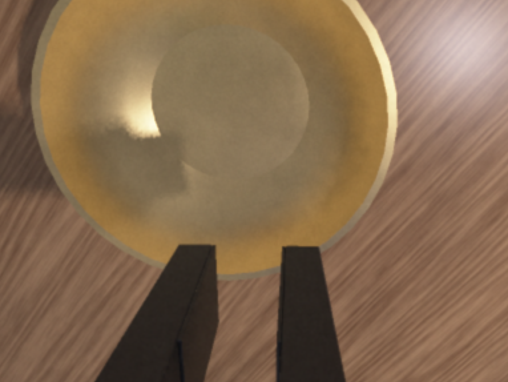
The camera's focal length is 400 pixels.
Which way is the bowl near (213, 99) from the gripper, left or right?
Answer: Left.
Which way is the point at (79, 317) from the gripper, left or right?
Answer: Left.
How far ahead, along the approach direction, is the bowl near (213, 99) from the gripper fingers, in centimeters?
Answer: 8.5 centimeters.
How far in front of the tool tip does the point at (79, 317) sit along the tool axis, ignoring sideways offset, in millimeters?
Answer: 93 millimeters.
